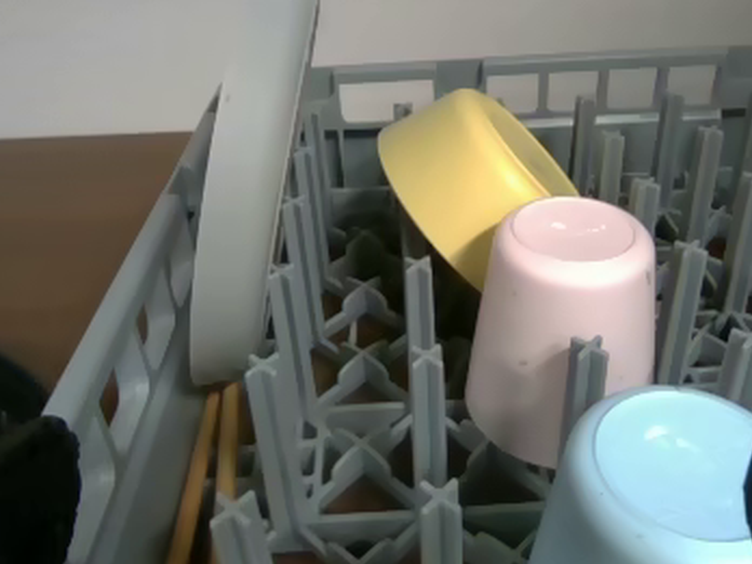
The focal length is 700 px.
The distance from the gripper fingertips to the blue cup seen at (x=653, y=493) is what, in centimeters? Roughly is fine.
10 cm.
